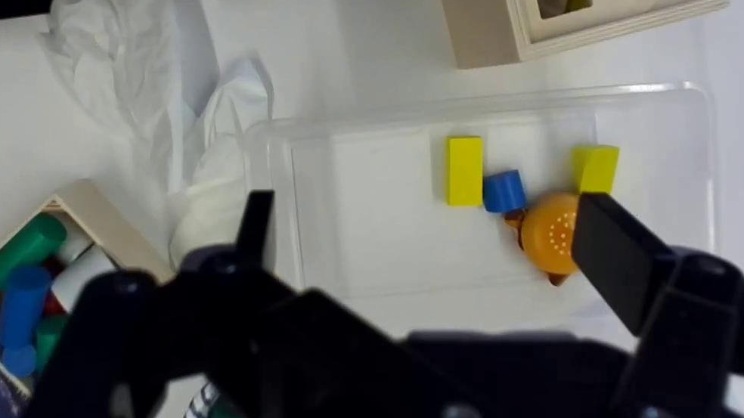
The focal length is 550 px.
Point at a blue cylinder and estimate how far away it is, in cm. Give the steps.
Pixel: (504, 191)
Opposite edges: (482, 197), (523, 188)
Apparent size = √((523 - 482)² + (197 - 188)²) = 42 px
Actual size ≈ 3.4 cm
Depth = focal length · actual size / apparent size = 550 · 3.4 / 42 = 44.5 cm
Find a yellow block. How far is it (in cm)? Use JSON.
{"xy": [465, 171], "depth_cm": 48.1}
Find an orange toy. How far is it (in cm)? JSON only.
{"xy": [545, 234], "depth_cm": 46.7}
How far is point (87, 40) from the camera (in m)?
0.448
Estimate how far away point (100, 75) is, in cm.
45.4
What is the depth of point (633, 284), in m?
0.132
